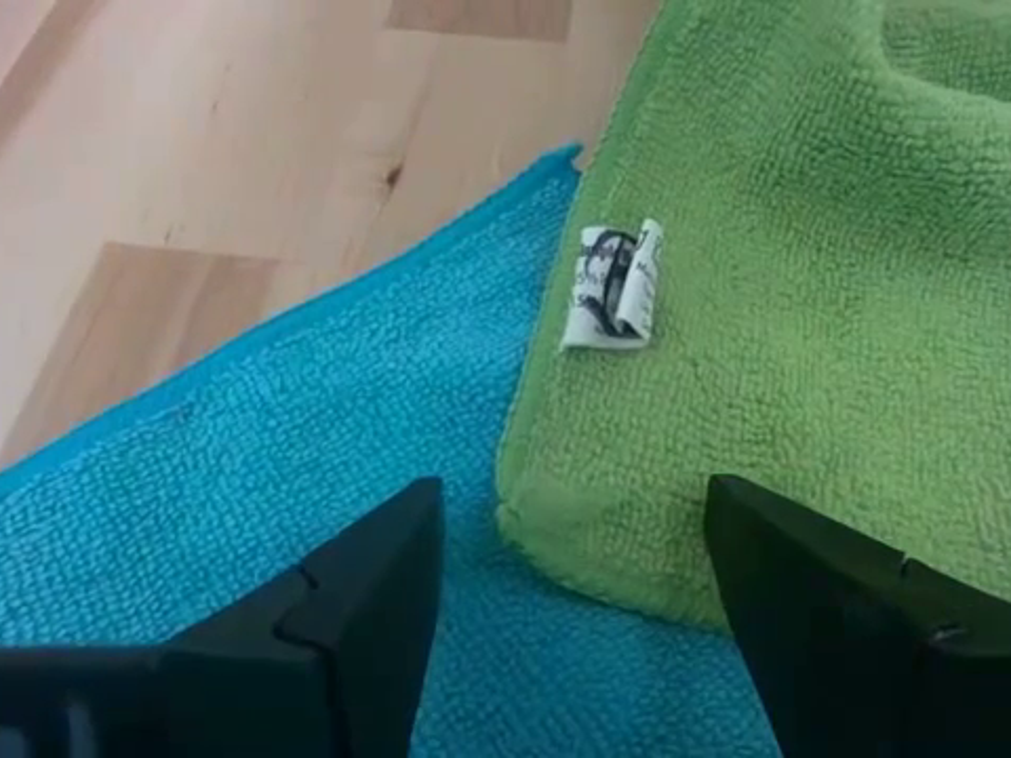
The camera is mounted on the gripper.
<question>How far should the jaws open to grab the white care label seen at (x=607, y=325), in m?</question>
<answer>0.015</answer>
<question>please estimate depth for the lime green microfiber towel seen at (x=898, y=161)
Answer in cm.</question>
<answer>13.2</answer>
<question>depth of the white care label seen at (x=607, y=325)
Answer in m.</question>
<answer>0.120</answer>
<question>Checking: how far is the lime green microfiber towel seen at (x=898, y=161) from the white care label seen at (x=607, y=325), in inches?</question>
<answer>2.7</answer>
